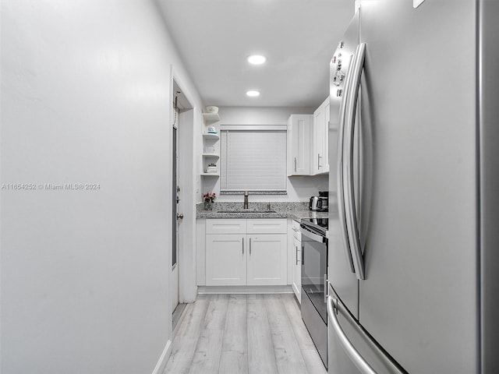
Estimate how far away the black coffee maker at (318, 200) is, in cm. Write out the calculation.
Edges: (318, 191), (318, 211)
True size: about 25.8 cm
Apparent size = 211 - 191 = 20 px
Focal length: about 290 px
Depth = focal length * true size / apparent size = 290 * 25.8 / 20 = 374.1 cm
